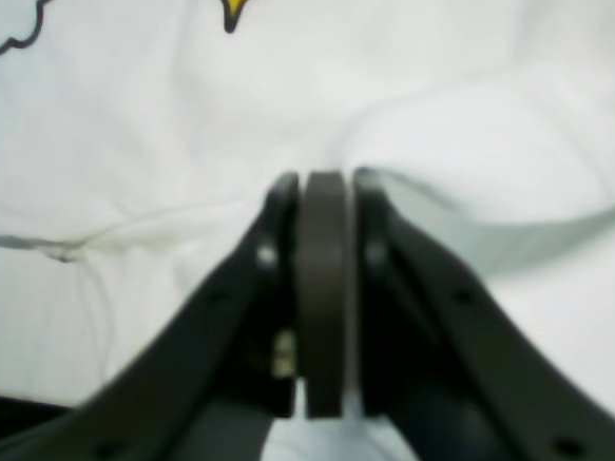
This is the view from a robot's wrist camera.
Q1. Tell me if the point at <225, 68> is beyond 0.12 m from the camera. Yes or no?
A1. yes

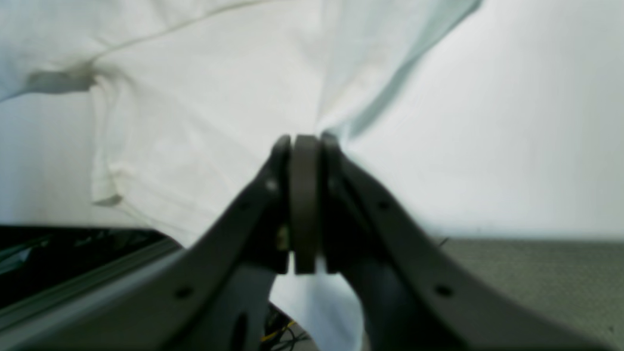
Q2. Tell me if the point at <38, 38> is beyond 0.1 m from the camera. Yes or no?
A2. yes

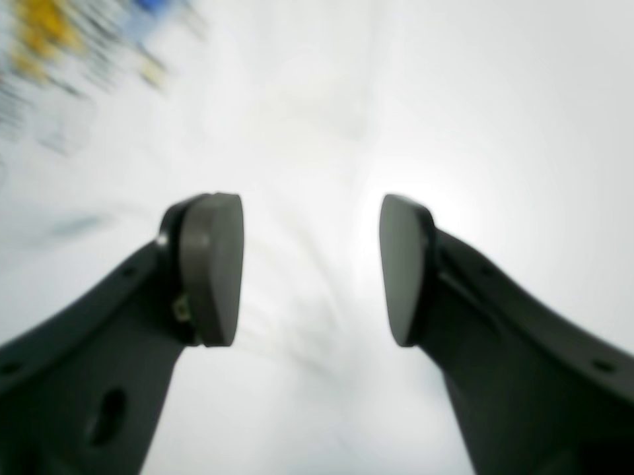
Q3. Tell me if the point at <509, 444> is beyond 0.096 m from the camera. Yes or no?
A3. no

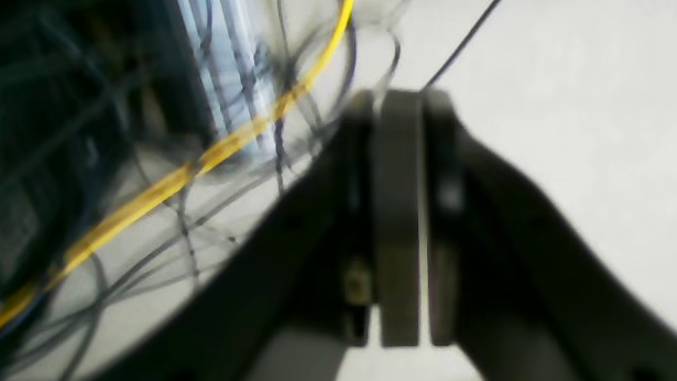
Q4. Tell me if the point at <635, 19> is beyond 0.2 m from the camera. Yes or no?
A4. yes

